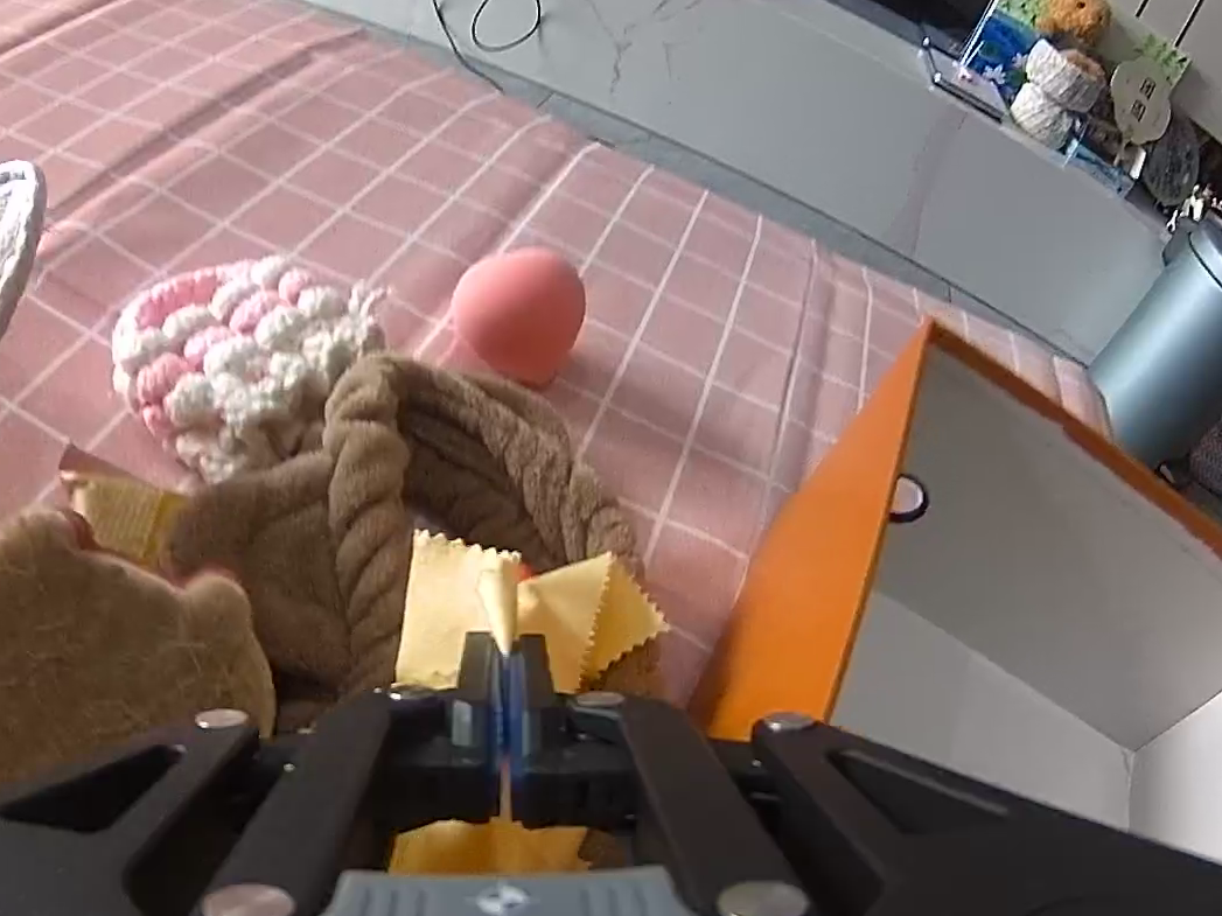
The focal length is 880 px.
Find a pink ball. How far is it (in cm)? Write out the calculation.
Position in the image: (518, 329)
Edges: (453, 291), (581, 331)
Apparent size = √((581 − 453)² + (331 − 291)²) = 134 px
Physical size ≈ 5.3 cm
Depth = focal length × physical size / apparent size = 880 × 5.3 / 134 = 34.8 cm
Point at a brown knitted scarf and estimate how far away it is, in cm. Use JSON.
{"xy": [452, 456], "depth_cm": 28.5}
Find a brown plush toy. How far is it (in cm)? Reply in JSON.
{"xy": [78, 642], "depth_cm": 15.4}
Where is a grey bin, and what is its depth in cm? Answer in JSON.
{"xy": [1188, 351], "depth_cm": 107.0}
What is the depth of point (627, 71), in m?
1.408
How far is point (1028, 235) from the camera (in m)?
1.287
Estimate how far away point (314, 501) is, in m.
0.240
